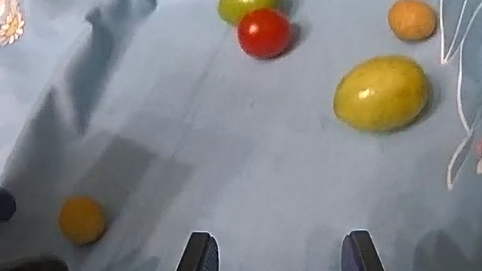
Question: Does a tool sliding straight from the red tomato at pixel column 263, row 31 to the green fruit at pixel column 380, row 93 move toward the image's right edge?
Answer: yes

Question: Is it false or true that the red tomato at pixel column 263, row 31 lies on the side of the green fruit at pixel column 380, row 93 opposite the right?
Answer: true

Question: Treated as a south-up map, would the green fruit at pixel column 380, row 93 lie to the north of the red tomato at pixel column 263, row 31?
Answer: yes

